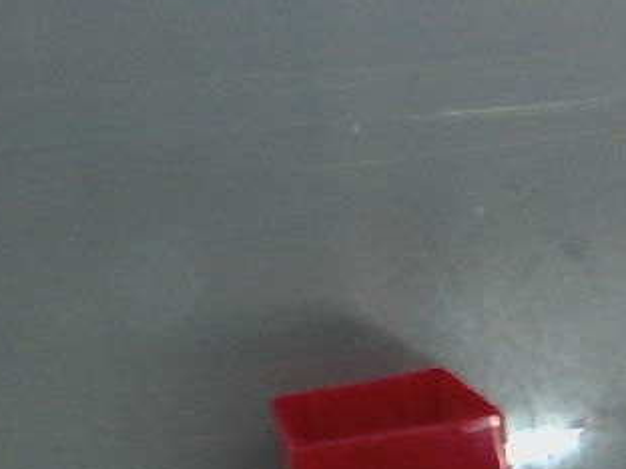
How far does the point at (x=592, y=429) lie from the point of view of this shot, in millimetres?
171
How far from the camera would you say the point at (x=37, y=129) is, in millimetres?
153
please estimate depth for the point at (x=185, y=229)
(Unit: millimetres)
157
Distance, the point at (x=336, y=325) to the point at (x=344, y=87), in millimetres?
41
